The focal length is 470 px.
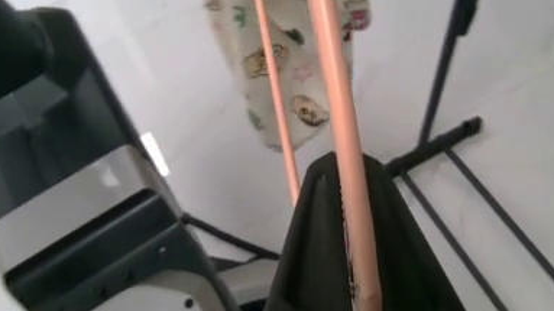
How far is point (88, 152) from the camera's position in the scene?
1.395 ft

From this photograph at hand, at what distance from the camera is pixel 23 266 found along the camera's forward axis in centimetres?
38.3

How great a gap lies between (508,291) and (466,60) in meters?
0.697

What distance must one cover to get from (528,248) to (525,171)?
0.709ft

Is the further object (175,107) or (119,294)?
(175,107)

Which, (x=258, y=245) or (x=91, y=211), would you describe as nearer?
(x=91, y=211)

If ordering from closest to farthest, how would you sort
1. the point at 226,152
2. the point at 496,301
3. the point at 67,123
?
the point at 67,123 → the point at 496,301 → the point at 226,152

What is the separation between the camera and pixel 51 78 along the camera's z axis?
18.12 inches

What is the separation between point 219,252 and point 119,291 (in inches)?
31.46

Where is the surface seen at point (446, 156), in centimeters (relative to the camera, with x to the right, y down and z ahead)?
(45.7, 0.4, 123.9)

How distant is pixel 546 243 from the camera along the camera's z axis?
3.601 feet

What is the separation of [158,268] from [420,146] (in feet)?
3.093

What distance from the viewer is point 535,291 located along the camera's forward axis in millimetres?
1044

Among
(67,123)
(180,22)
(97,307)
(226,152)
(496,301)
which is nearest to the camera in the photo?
(97,307)

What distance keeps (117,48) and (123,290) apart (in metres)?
1.279

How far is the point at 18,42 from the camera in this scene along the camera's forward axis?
44.2cm

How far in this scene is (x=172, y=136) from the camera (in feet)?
4.418

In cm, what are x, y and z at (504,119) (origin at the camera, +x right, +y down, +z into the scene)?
(63.7, -10.2, 128.0)

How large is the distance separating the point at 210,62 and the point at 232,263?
754 millimetres

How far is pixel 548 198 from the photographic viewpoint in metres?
1.152

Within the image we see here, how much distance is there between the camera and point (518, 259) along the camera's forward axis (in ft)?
3.559

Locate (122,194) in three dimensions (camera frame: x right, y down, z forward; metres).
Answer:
(-0.128, 0.033, 0.394)

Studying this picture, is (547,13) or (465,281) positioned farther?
(547,13)
